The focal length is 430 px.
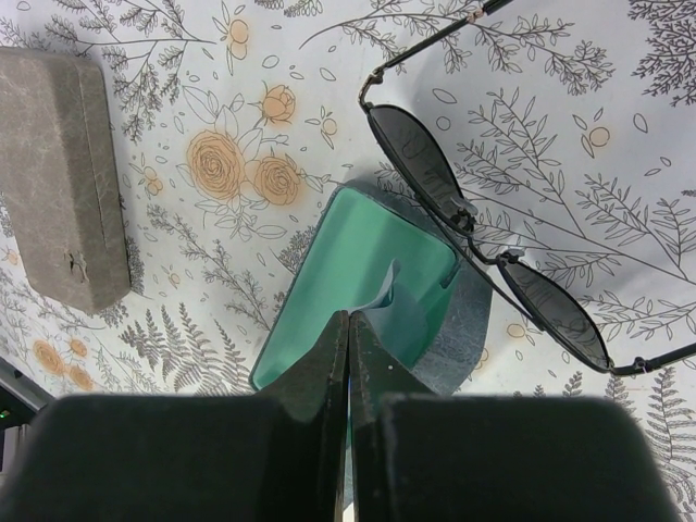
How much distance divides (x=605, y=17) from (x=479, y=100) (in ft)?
0.166

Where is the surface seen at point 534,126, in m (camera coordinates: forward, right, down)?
(0.175, 0.075, -0.057)

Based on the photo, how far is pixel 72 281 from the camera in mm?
281

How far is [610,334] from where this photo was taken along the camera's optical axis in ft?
0.646

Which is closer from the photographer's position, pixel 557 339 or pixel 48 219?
pixel 557 339

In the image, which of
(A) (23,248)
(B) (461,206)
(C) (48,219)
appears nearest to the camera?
(B) (461,206)

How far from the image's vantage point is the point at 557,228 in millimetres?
188

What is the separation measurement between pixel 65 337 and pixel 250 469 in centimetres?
41.9

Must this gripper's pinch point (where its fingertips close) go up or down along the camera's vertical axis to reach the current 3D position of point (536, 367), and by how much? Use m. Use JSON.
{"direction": "down", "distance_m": 0.033}

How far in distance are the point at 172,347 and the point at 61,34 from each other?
0.215 m

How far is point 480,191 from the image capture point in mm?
194

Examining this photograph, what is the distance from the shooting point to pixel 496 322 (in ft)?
0.708

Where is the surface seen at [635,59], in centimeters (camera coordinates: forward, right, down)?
(15.4, 10.4, -7.6)

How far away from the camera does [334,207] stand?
204 millimetres

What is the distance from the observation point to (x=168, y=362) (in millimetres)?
334

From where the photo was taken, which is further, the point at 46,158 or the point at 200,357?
the point at 200,357

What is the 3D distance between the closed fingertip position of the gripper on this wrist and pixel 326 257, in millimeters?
71

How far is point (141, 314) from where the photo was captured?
1.058ft

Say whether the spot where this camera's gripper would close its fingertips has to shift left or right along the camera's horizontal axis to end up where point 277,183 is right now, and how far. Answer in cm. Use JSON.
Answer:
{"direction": "left", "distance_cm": 3.9}

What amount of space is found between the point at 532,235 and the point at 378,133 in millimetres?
91

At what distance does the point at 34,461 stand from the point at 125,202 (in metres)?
0.288

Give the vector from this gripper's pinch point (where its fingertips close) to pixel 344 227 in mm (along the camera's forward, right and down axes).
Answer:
(57, -2, -38)

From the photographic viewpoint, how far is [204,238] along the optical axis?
0.878 feet

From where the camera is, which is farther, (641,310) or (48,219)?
(48,219)

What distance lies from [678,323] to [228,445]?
0.212 meters

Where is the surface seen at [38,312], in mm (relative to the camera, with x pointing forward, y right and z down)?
(379, -282, 42)

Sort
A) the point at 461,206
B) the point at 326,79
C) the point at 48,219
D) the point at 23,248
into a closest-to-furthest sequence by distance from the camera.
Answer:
1. the point at 461,206
2. the point at 326,79
3. the point at 48,219
4. the point at 23,248
